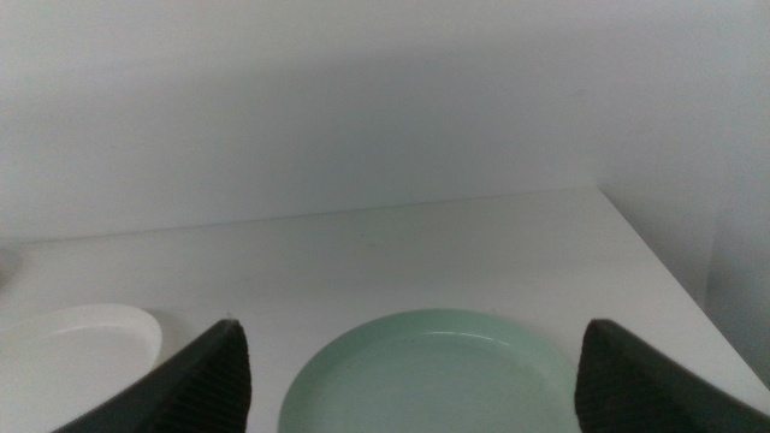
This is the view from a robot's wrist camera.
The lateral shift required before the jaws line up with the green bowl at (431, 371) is 1.1 inches right.
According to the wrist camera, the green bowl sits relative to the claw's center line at 6.3 inches down.
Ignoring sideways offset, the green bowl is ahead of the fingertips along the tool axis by 8.7 inches.
